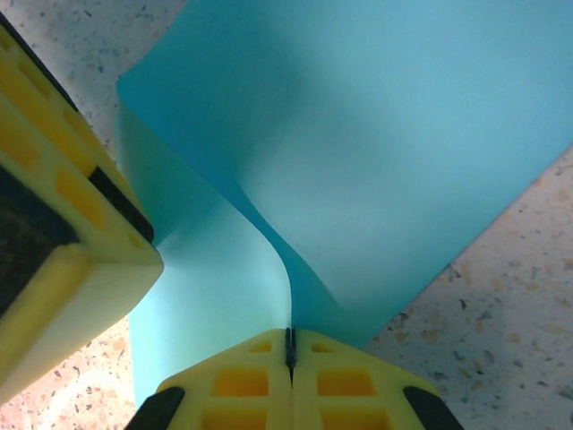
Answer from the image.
deeper object, the spot at (327, 359) vs the spot at (174, 262): The spot at (174, 262).
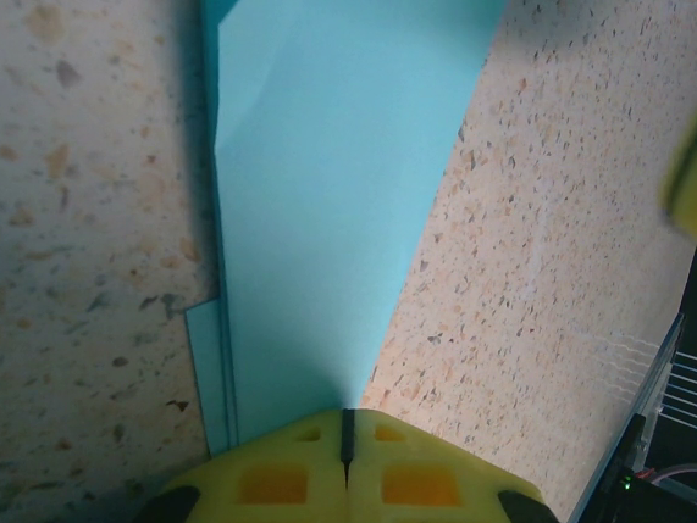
deeper object, the spot at (621, 138) vs the spot at (281, 478): The spot at (621, 138).
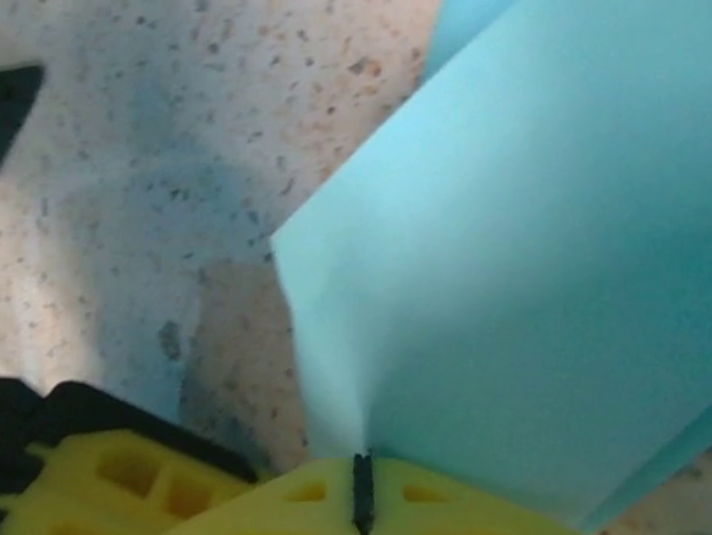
deeper object, the spot at (431, 7) vs the spot at (628, 217): The spot at (431, 7).
